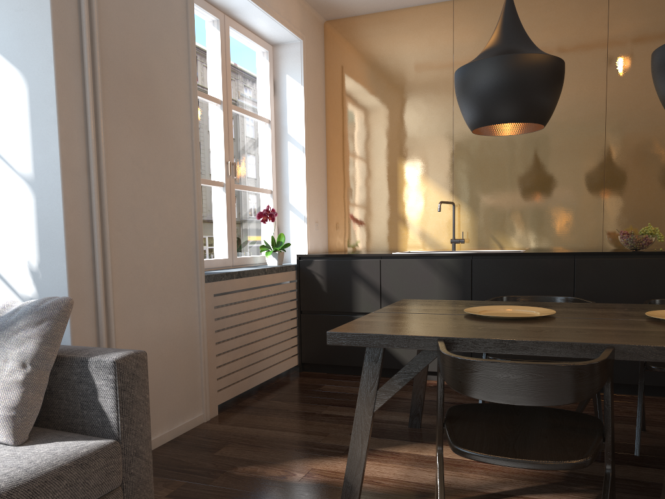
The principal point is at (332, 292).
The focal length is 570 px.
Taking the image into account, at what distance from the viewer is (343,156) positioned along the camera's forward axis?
4.79 meters

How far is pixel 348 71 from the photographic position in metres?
4.71

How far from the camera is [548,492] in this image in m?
2.24

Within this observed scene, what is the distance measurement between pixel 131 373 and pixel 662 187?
12.4ft

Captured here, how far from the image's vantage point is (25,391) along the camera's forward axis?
1.68m

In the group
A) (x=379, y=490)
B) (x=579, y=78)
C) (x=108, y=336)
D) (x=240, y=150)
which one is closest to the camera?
(x=379, y=490)

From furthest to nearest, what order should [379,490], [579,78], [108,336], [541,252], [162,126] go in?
[579,78]
[541,252]
[162,126]
[108,336]
[379,490]

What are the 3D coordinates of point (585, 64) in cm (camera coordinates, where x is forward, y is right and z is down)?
(409, 180, -162)

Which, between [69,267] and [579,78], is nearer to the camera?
[69,267]

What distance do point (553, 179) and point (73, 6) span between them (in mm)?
3308

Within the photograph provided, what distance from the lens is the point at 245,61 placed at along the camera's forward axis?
63.2 ft

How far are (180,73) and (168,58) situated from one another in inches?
4.3

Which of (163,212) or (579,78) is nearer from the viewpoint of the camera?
(163,212)

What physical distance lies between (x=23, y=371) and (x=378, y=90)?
371 cm

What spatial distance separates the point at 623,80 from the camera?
401 centimetres

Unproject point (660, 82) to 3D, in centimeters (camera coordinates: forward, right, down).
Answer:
(202, 115, -74)

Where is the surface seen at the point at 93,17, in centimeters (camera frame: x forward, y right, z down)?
(235, -97, -112)

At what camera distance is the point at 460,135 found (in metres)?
4.44

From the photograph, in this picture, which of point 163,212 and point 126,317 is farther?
point 163,212

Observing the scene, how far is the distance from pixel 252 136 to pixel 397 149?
163ft

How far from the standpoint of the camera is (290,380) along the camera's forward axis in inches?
161

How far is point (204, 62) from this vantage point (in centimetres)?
4819

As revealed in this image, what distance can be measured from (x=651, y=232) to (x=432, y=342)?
2467mm
